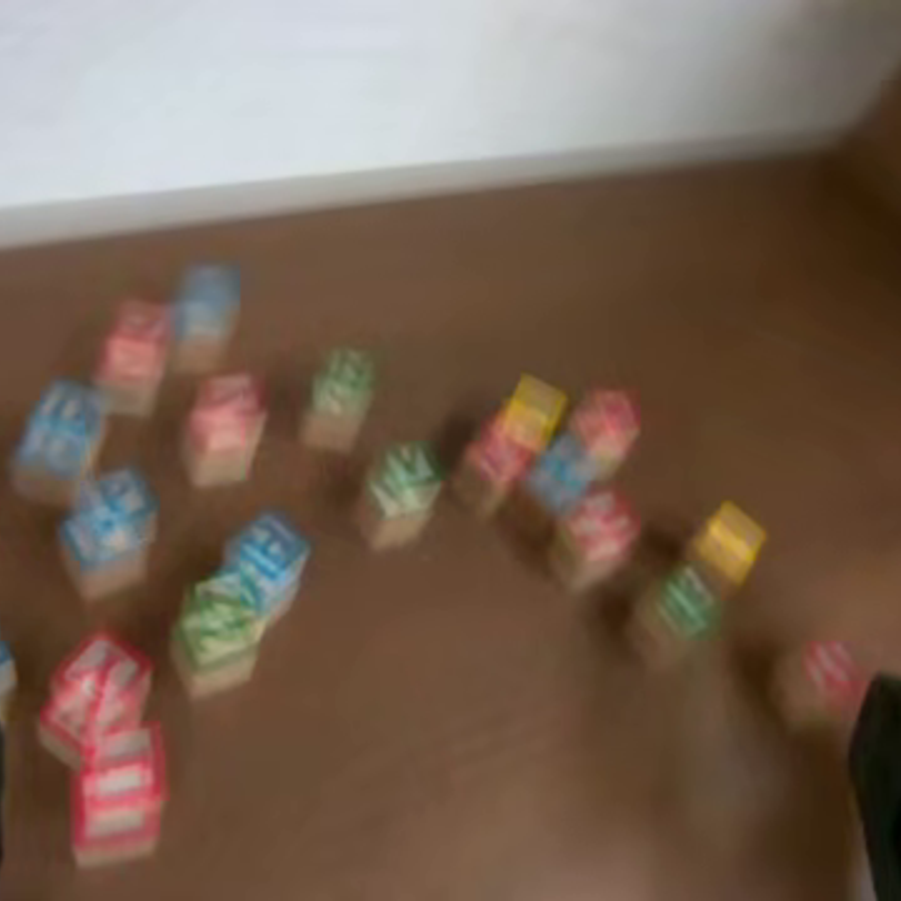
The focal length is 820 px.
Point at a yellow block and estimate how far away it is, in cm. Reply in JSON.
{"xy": [727, 549], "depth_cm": 47.8}
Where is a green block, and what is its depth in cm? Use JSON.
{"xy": [218, 624], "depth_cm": 36.9}
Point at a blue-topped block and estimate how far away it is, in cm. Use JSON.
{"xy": [208, 289], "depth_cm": 49.3}
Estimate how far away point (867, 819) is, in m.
0.089
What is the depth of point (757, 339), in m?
0.671
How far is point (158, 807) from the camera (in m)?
0.342
